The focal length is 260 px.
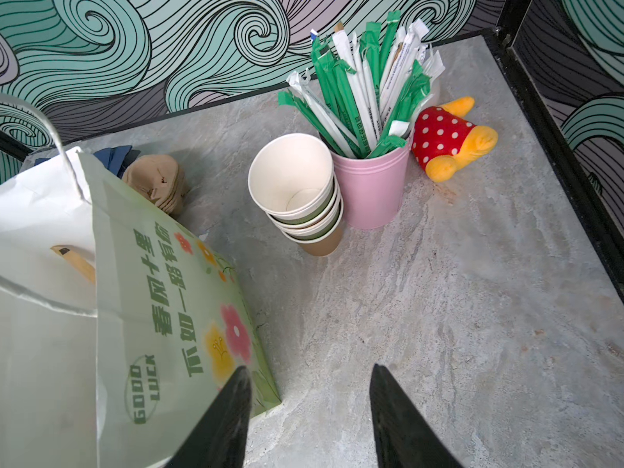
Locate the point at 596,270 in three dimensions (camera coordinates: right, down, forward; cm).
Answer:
(34.4, 4.2, 32.2)

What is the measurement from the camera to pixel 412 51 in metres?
0.237

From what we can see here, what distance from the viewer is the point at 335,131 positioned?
297 millimetres

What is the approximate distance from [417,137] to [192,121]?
48.3 centimetres

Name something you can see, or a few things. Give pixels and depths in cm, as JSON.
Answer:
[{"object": "pink cup", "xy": [373, 190], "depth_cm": 31.2}, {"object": "stacked cups", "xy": [300, 194], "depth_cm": 34.1}]

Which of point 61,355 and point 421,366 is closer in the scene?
point 61,355

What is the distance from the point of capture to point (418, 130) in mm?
385

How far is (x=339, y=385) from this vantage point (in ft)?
1.099

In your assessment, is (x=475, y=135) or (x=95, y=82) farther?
(x=95, y=82)

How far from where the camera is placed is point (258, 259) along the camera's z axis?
0.425 m

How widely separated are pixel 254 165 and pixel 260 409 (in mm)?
238

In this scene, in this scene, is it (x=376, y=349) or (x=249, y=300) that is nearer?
(x=376, y=349)

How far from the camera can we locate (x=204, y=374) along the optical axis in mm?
199

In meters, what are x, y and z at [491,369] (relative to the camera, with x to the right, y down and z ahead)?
(0.207, 0.146, 0.308)

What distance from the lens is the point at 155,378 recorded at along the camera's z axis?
15.2 cm

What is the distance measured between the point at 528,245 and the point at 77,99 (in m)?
0.921

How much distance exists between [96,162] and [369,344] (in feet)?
1.107

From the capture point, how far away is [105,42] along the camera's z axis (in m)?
0.509
